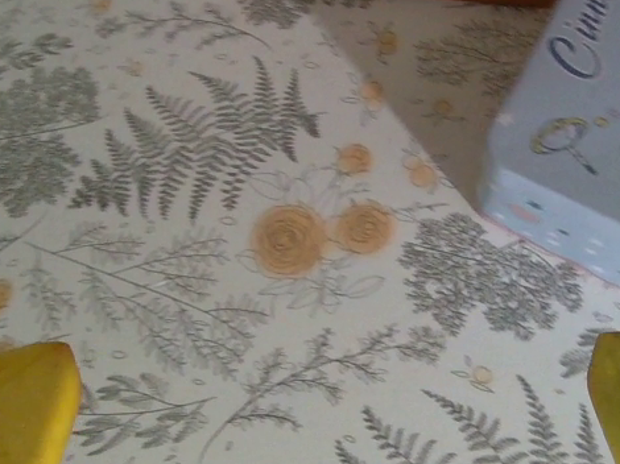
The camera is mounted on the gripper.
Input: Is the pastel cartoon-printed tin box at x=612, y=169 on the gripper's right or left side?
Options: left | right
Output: right
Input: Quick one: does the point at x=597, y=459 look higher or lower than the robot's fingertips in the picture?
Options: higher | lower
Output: lower
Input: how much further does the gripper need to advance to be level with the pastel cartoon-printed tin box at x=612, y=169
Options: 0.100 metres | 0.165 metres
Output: 0.100 metres
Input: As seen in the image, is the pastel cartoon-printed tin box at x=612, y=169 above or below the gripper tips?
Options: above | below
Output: above
